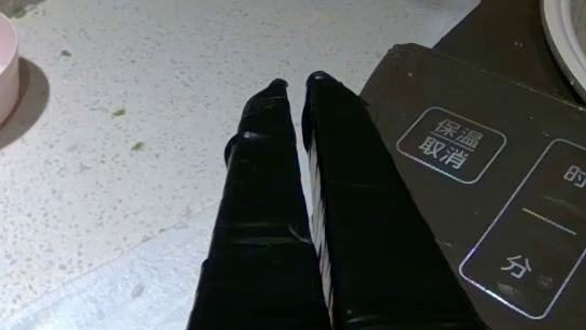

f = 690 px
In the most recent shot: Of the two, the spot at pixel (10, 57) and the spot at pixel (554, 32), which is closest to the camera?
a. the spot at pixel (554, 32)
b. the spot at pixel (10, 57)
a
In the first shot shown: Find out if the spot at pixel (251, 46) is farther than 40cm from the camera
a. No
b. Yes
b
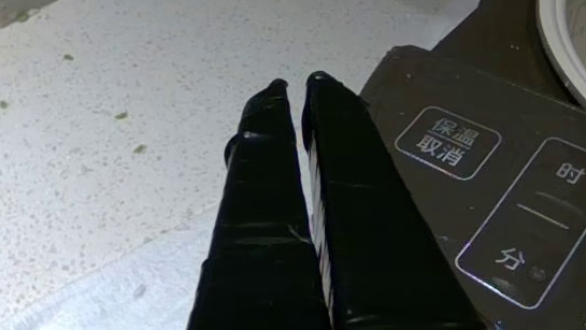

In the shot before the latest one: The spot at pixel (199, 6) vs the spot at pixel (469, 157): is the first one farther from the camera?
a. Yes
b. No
a
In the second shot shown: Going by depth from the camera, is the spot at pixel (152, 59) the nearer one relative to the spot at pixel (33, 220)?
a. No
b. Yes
a
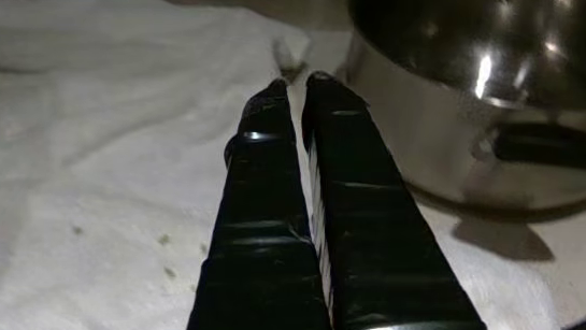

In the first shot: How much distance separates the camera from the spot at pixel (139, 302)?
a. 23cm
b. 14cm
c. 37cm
c
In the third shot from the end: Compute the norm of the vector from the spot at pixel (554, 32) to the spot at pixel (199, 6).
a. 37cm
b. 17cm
a
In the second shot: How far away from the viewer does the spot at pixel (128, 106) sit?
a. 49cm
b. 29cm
a
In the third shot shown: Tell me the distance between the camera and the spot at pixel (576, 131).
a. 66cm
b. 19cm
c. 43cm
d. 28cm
c
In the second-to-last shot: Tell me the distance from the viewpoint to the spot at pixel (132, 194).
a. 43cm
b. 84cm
a
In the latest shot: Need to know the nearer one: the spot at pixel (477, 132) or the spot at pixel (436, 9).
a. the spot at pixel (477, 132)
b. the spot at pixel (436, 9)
a
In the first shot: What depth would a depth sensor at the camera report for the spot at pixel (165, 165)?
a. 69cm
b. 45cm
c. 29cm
b
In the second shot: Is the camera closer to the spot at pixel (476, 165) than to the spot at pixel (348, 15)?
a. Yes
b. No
a
